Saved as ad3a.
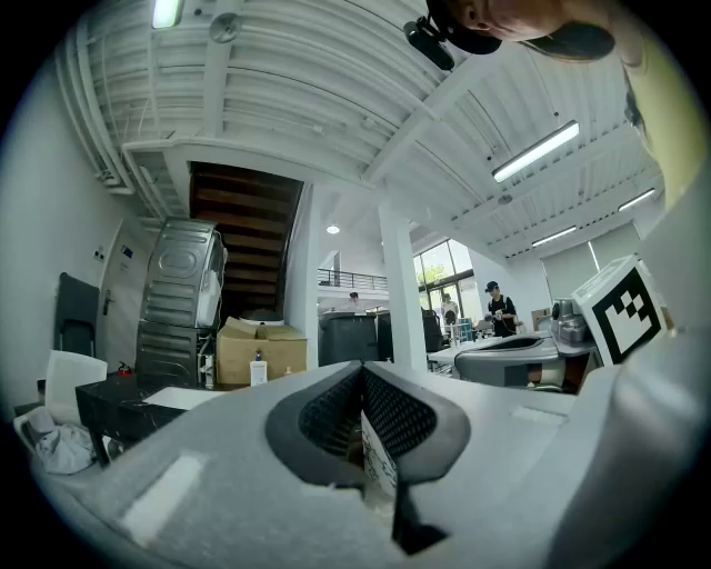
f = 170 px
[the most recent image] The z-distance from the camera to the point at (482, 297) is 16.5 feet.
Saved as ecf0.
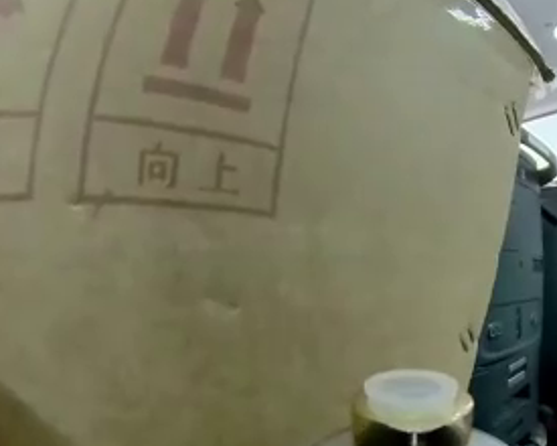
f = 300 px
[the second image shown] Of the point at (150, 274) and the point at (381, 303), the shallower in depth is the point at (150, 274).
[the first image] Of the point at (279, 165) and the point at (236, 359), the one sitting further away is the point at (279, 165).
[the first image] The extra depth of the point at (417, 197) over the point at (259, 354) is 4.5 feet.
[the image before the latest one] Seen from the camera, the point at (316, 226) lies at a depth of 4.9 feet.
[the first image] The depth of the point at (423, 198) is 7.2 feet.
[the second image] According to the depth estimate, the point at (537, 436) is 1.8 feet from the camera.
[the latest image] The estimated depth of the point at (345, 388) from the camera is 0.3 feet.
